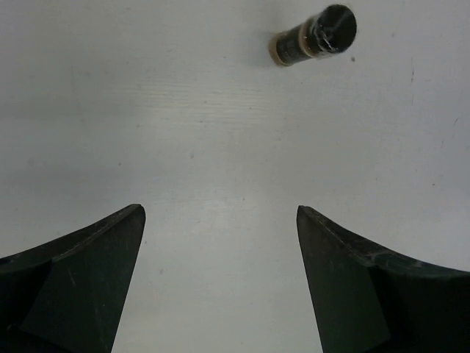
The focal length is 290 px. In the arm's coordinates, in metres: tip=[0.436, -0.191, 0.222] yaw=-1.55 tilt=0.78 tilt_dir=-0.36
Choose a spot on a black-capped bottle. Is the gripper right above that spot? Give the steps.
Black-capped bottle: at (325, 36)
Where the gripper would land: (166, 166)
Error right in the image ≈ 0.127 m
Error up in the image ≈ 0.123 m
Image right, in the arm's axes = (cos(yaw), sin(yaw)) = (cos(-1.55), sin(-1.55)) = (0.021, -1.000)
Image up, in the arm's axes = (-sin(yaw), cos(yaw)) = (1.000, 0.021)
Move = error right × image right + error up × image up = 0.127 × (0.021, -1.000) + 0.123 × (1.000, 0.021) = (0.126, -0.124) m
Goal = tip + move = (0.436, -0.191) + (0.126, -0.124) = (0.562, -0.315) m
Distance to move = √(0.126² + (-0.124)²) = 0.177 m
Lined up (within 0.02 m)? 0.177 ≥ 0.02, so no
